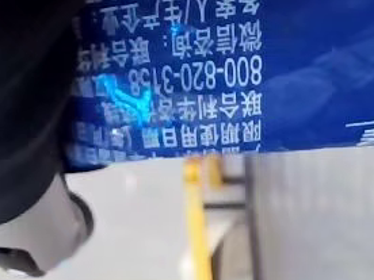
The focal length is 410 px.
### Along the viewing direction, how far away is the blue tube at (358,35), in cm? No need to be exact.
8 centimetres

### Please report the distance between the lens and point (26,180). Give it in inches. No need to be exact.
3 inches

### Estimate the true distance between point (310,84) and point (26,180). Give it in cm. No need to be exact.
6 centimetres

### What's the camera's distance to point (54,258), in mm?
95 millimetres

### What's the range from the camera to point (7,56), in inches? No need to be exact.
2 inches

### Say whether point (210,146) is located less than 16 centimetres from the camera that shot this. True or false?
true

